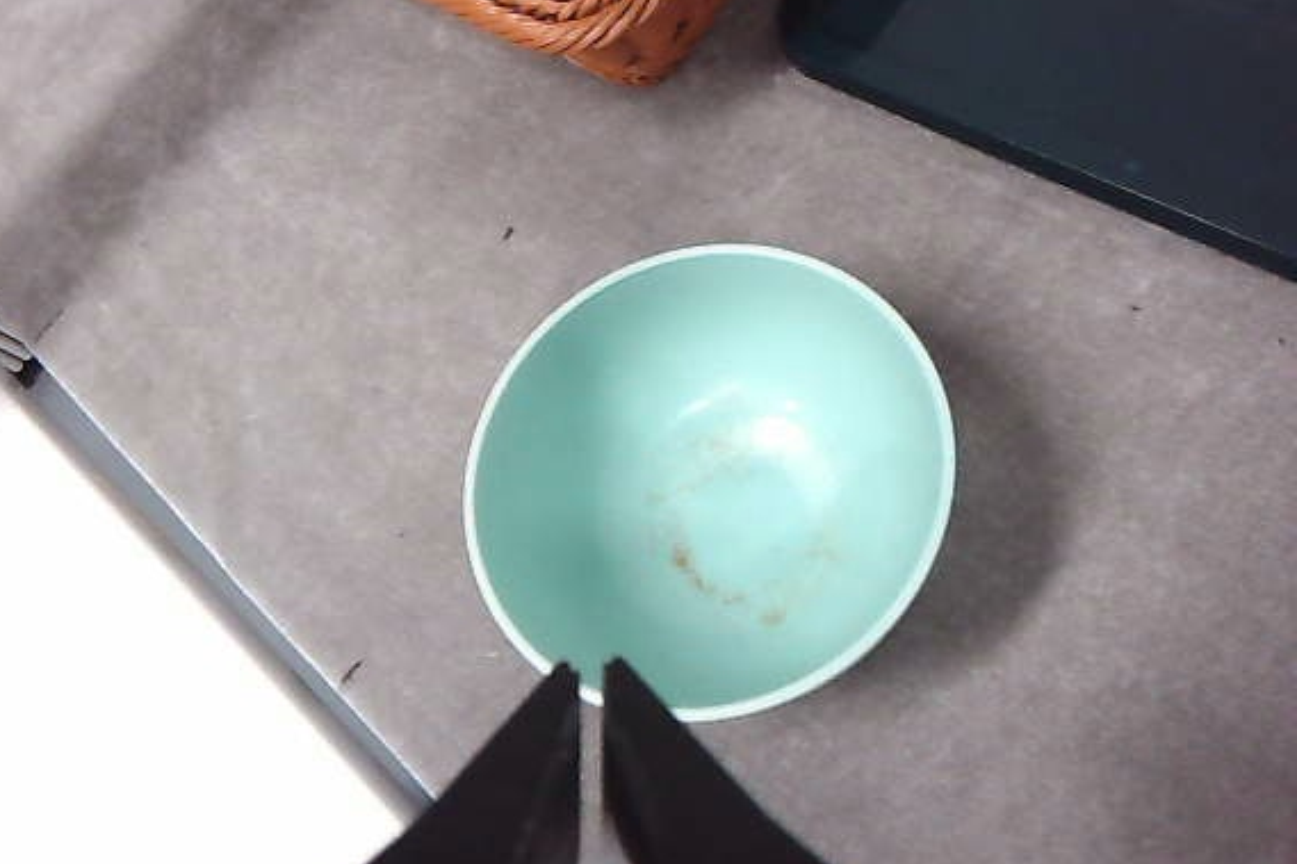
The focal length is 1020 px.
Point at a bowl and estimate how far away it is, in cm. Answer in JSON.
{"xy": [710, 475], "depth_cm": 30.2}
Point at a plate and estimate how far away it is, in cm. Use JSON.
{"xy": [1079, 30], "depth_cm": 30.5}
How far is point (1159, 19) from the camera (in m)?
0.30
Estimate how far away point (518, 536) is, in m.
0.28
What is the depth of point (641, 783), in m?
0.09
